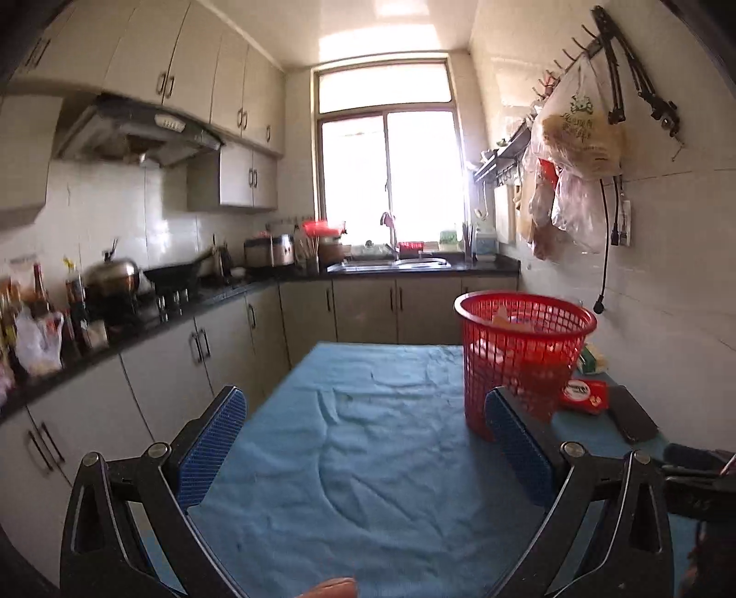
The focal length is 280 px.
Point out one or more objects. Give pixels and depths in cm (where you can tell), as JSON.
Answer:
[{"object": "red box", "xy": [584, 396], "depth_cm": 36.2}, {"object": "blue cloth", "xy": [368, 437], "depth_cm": 38.0}, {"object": "dark phone", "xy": [633, 419]}, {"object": "red mesh basket", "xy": [522, 364]}]

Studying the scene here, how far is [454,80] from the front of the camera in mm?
1599

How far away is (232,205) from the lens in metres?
1.58

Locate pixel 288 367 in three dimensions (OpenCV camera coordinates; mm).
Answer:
(-527, 412, 1831)

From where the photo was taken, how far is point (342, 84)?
184.6cm

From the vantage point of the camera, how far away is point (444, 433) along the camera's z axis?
379 mm

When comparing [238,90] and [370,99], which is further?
[370,99]

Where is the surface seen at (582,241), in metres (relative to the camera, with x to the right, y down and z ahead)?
(0.611, -0.185, 0.615)

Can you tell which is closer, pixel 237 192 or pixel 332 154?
pixel 237 192

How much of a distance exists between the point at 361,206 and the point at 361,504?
6.858ft

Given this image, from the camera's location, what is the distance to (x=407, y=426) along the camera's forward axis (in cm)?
40.2

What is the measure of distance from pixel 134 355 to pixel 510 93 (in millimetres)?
2125

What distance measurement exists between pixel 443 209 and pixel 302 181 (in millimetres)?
1113

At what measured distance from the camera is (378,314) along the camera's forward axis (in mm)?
1627

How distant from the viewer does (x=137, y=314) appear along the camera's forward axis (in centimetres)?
87.3

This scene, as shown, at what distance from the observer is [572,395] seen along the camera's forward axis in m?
0.38

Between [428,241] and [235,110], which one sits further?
[428,241]

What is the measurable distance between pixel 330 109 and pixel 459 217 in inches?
54.81
